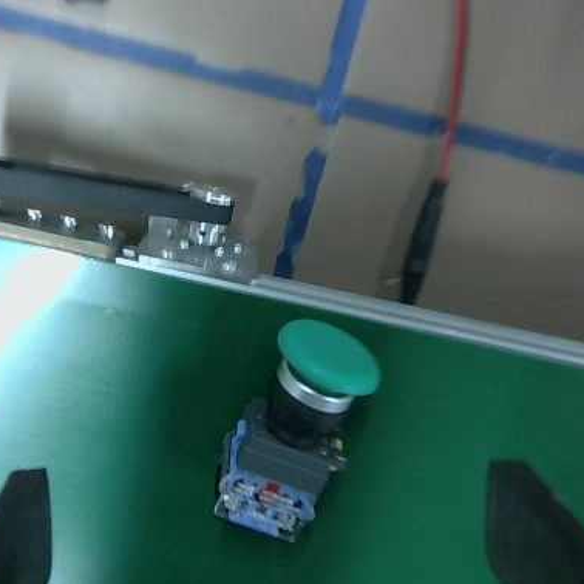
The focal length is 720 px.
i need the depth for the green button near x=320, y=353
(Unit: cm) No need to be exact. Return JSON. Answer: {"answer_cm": 25}
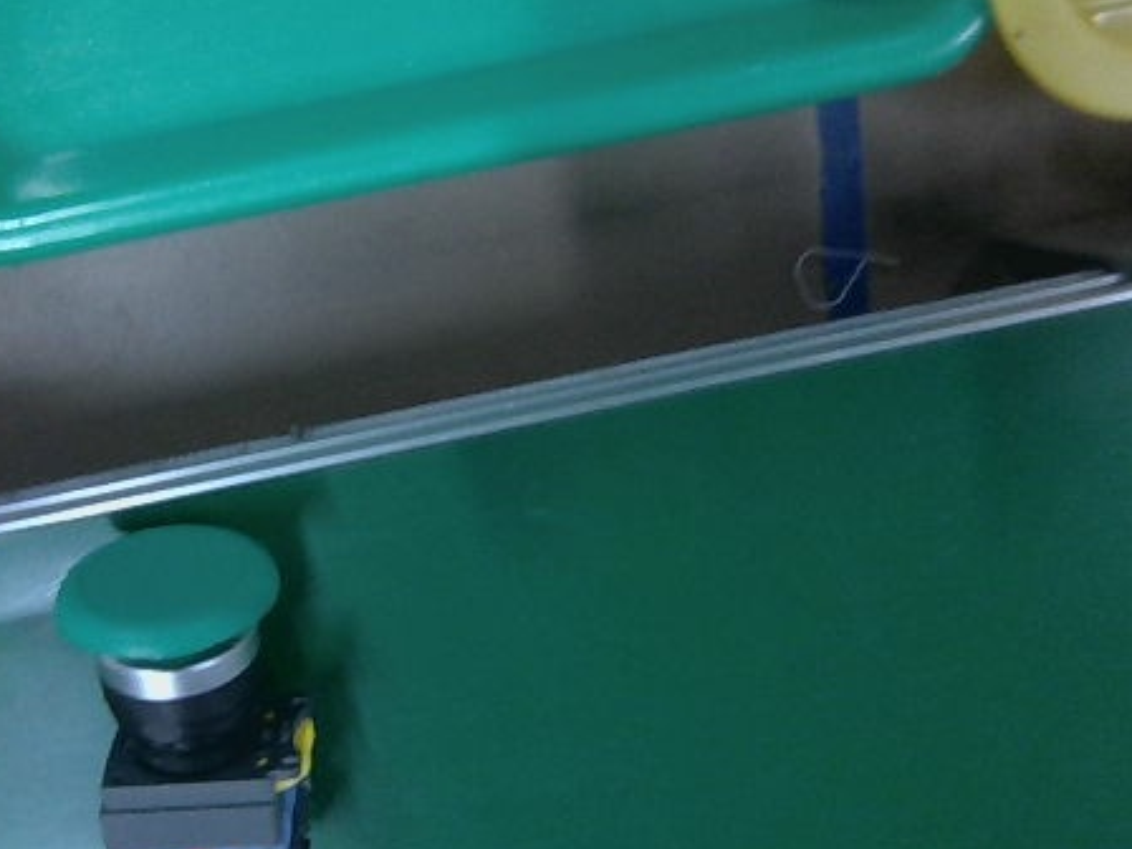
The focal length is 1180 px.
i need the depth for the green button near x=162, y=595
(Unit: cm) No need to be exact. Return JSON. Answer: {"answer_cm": 21}
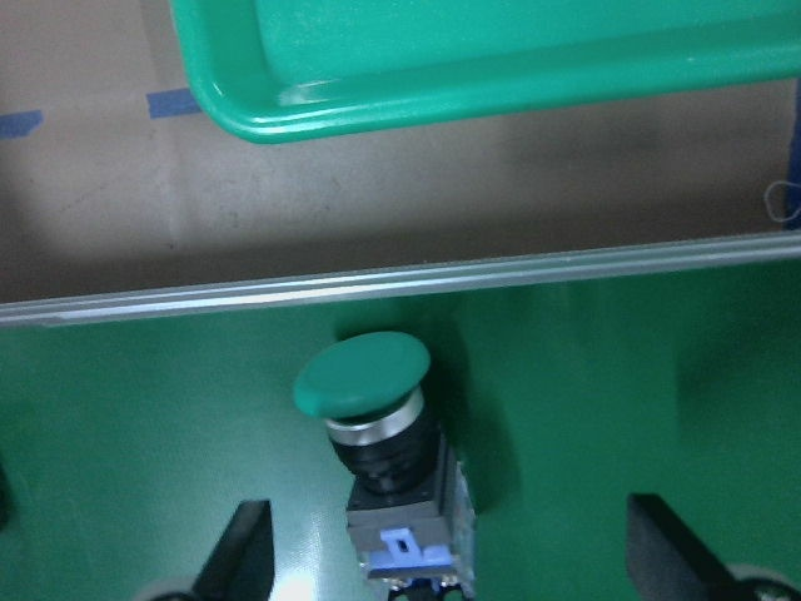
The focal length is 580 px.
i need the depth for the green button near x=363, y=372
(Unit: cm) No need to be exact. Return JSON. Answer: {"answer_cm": 16}
